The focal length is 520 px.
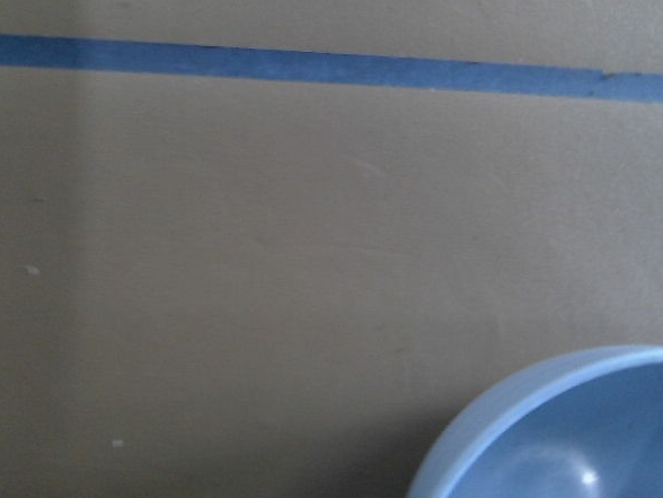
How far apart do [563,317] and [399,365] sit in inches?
2.25

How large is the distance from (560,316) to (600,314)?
14mm

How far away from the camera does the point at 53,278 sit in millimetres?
159

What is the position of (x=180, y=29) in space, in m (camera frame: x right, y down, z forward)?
(-0.045, -0.066, 0.159)

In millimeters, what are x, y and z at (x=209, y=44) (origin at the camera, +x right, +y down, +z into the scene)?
(-37, -62, 160)

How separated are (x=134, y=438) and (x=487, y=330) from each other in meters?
0.118

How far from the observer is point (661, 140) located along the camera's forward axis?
17.4 centimetres

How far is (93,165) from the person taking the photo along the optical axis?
0.519 feet

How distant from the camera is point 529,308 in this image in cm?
17.3

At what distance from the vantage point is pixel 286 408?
0.167 metres

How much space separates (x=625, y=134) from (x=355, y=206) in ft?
0.303

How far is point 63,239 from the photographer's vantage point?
0.520ft

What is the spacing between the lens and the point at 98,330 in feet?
0.527

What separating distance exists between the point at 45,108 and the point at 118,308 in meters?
0.063

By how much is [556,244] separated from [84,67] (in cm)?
15.8

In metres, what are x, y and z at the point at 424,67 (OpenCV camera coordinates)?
(0.029, -0.057, 0.166)

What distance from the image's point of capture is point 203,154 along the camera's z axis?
0.161 meters

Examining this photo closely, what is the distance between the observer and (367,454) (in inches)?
6.72
